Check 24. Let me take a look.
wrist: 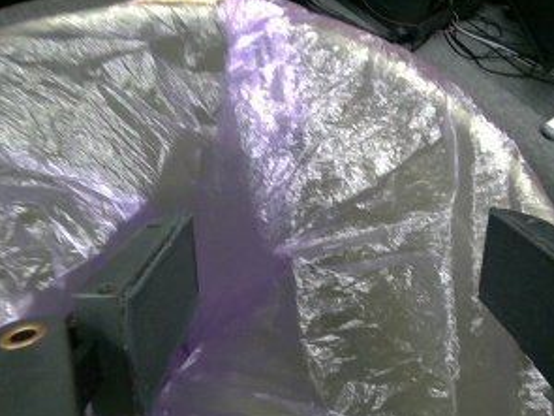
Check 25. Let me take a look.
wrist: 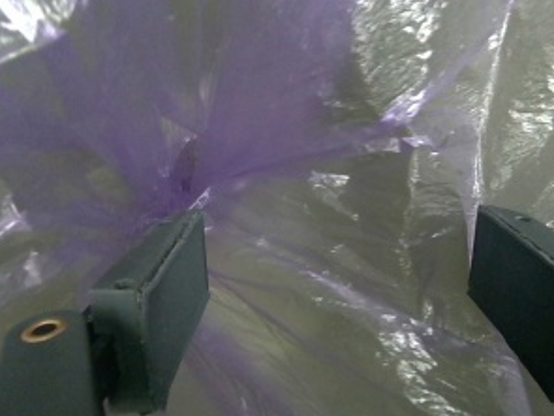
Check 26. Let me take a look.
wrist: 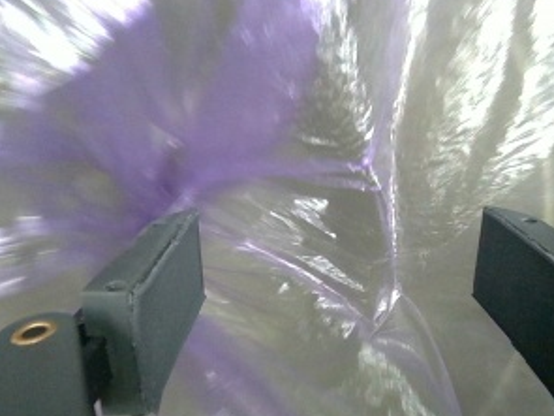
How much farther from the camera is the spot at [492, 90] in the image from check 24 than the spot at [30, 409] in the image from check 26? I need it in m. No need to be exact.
1.4m

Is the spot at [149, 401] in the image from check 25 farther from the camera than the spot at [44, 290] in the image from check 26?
no

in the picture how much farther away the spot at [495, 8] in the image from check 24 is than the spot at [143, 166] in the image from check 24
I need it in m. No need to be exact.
around 1.6m

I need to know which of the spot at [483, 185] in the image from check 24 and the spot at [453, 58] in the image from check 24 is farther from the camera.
the spot at [453, 58] in the image from check 24

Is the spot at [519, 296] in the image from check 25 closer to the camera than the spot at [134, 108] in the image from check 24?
yes

